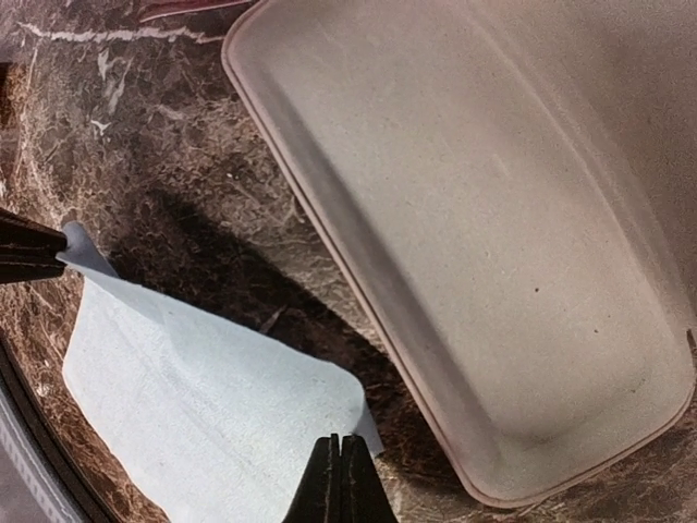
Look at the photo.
the cloth seen at 208,404 → the spot at pixel 399,491 length: 7.3cm
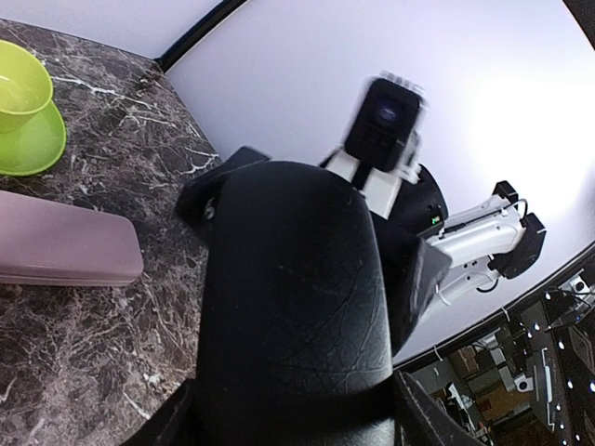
the pink case seen at 65,249 → the black case seen at 296,307 length: 23.2cm
